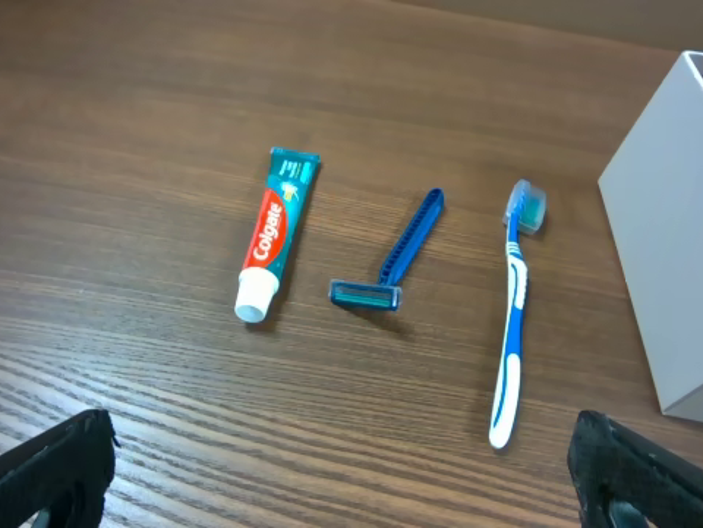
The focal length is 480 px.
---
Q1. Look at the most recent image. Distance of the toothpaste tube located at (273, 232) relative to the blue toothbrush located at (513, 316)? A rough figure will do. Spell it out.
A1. fourteen centimetres

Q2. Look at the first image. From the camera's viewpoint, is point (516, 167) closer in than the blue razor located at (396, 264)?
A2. nope

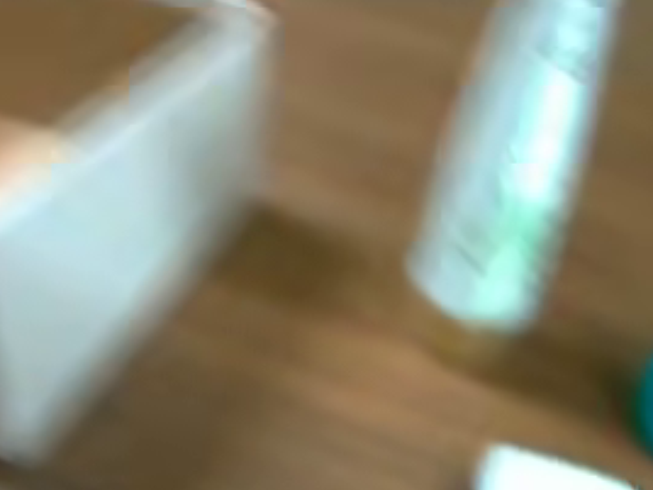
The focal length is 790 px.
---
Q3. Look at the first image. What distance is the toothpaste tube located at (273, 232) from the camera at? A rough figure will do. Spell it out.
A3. twenty-seven centimetres

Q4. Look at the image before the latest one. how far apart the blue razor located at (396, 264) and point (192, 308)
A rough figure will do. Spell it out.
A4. twelve centimetres

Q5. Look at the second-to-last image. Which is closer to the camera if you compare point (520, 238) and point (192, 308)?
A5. point (192, 308)

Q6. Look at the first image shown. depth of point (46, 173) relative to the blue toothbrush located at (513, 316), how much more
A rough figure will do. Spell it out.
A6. five centimetres

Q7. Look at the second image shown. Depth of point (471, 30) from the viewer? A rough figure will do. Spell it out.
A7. fifty-nine centimetres

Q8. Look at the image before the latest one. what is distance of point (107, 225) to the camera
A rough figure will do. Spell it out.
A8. twenty-nine centimetres

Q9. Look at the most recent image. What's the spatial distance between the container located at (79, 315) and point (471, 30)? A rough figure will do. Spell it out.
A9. forty-one centimetres

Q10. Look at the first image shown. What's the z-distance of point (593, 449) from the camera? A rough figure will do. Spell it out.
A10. nine centimetres

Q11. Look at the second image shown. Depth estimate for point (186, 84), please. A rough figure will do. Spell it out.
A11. thirty centimetres

